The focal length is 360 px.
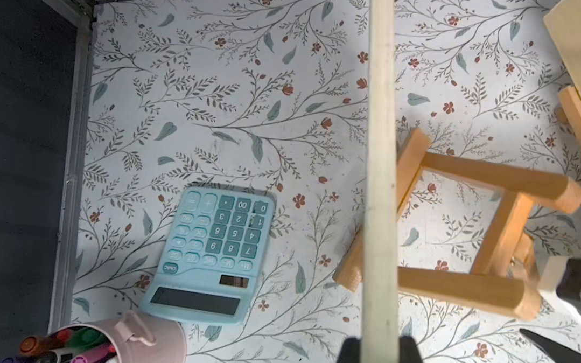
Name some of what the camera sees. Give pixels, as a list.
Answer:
- small wooden easel (461, 288)

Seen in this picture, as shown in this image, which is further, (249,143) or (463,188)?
(249,143)

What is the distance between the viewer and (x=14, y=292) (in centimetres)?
54.2

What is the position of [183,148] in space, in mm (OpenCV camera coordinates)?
(-137, -44, 539)

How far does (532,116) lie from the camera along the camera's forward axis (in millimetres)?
428

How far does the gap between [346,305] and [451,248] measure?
5.66 inches

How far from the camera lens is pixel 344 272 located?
1.424ft

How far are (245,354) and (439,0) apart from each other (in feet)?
1.70

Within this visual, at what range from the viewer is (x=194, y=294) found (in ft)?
1.52

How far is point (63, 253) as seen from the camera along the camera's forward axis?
57.8cm

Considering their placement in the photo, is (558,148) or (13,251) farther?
(13,251)

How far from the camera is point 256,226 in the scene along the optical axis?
47.5 cm

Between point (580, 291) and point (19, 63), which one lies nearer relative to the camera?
point (580, 291)

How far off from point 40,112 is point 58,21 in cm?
14.6

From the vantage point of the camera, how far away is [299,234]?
0.48 metres

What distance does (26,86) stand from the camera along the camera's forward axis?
22.80 inches

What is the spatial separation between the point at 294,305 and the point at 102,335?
18.7 centimetres

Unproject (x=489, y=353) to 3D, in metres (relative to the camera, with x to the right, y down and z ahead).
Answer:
(0.230, 0.187, 0.394)
